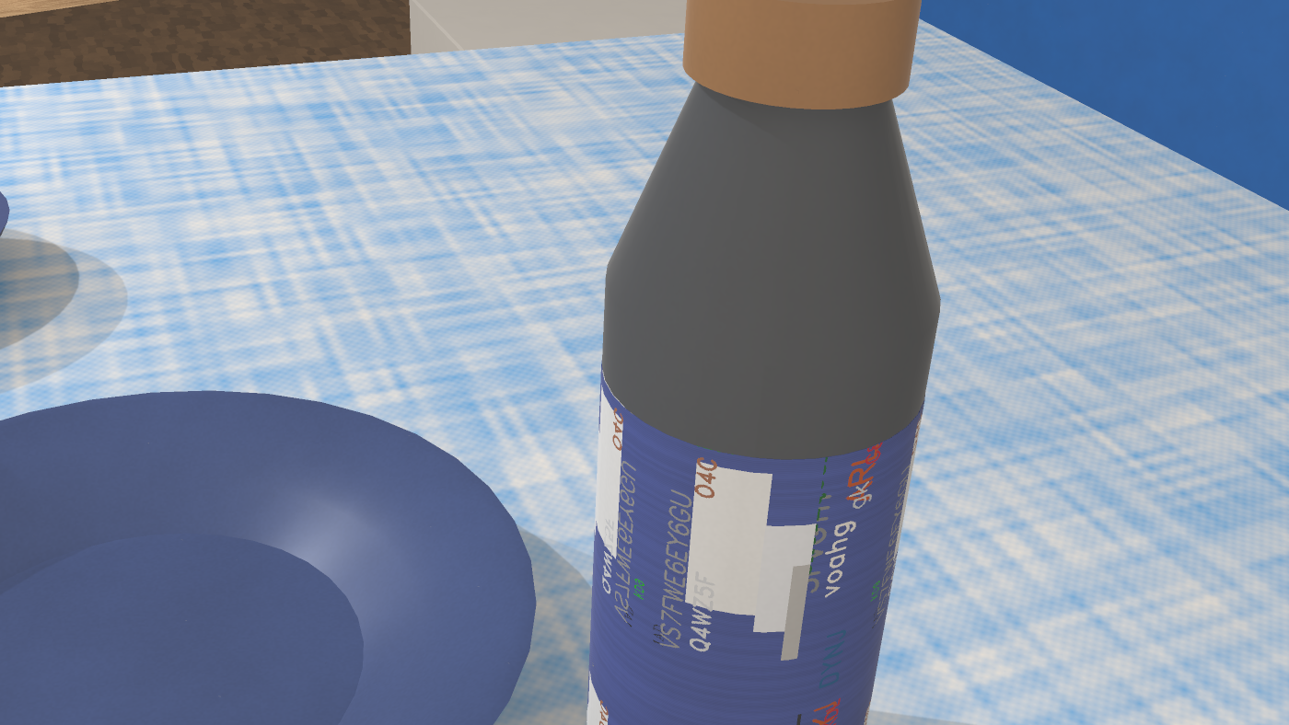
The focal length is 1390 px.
### How far is the spot at 730,481 from where the picture was taken? [millimetres] A rough figure will do.
189

### If I'm looking through this camera, how far away is the spot at 876,163? [millimetres] A rough figure will do.
179

### Does the spot at 819,397 lie beyond 400 mm of the camera?
no

